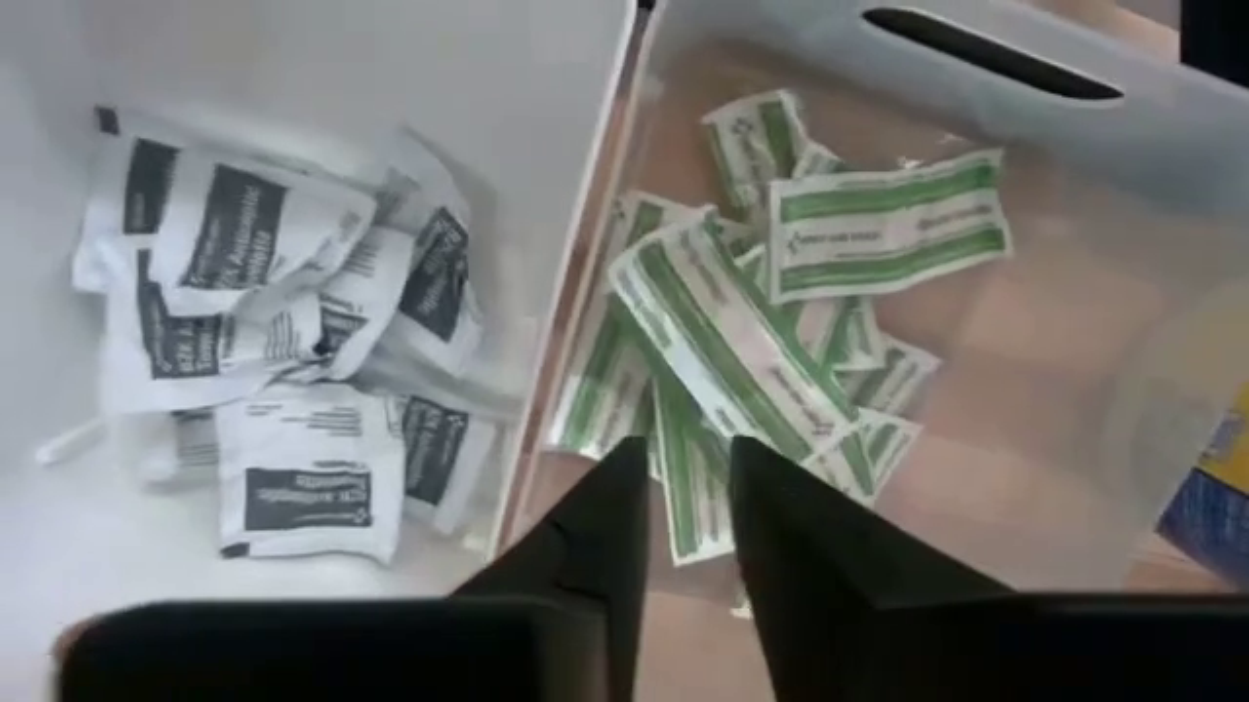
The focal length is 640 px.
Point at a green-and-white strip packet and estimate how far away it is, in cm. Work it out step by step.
Location: (873, 233)
Endpoints: (878, 173), (895, 291)
Apparent size = √((895 − 878)² + (291 − 173)²) = 119 px
Actual size ≈ 3.4 cm
Depth = focal length × actual size ÷ apparent size = 640 × 3.4 ÷ 119 = 18.3 cm
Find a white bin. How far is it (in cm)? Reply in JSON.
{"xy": [297, 77], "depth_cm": 16.7}
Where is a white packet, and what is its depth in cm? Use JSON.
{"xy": [309, 474], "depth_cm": 18.3}
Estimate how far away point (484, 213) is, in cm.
17.8
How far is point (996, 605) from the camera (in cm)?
4.0
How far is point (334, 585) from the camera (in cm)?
19.4
